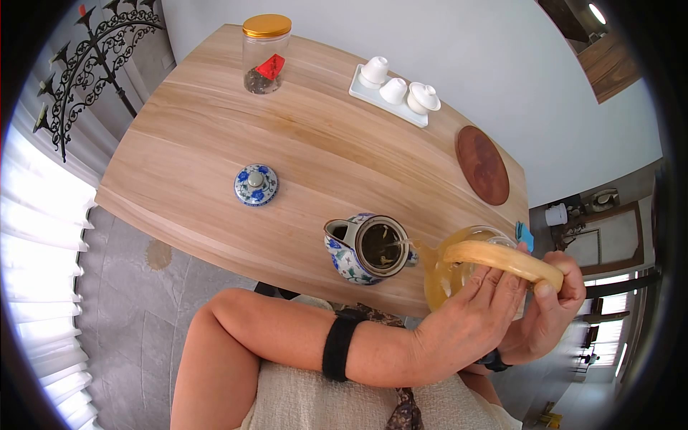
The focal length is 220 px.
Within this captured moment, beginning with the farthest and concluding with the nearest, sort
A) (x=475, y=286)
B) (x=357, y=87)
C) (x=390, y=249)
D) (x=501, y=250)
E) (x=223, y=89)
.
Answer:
(x=357, y=87) > (x=223, y=89) > (x=390, y=249) > (x=475, y=286) > (x=501, y=250)

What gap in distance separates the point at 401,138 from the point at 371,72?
0.550ft

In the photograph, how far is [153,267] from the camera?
0.793 meters

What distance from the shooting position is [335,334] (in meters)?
0.171

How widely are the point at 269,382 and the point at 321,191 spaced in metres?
0.298

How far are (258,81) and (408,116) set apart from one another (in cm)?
35.0

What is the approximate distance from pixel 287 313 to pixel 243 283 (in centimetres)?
85.5

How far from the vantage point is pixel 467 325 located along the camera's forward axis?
5.40 inches

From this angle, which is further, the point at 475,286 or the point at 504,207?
the point at 504,207

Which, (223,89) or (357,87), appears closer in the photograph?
(223,89)

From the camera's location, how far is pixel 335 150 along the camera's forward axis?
40.1 centimetres

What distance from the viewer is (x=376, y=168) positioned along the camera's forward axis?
418 mm

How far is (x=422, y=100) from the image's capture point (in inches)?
16.78

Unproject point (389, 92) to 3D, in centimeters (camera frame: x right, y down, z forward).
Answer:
(13.0, -29.1, 44.2)

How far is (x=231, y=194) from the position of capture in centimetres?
33.1

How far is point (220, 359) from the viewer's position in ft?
0.491

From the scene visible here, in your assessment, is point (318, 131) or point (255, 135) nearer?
point (255, 135)

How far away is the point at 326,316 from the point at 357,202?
9.18 inches

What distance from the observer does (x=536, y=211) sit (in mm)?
1699

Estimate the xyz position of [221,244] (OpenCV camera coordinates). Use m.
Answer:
(-0.176, 0.043, 0.312)

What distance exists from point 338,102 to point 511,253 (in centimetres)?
42.6

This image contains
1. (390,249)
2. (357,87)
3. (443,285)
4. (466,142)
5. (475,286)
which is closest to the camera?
(475,286)

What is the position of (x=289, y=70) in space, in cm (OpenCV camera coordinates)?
(-10.0, -33.1, 40.8)
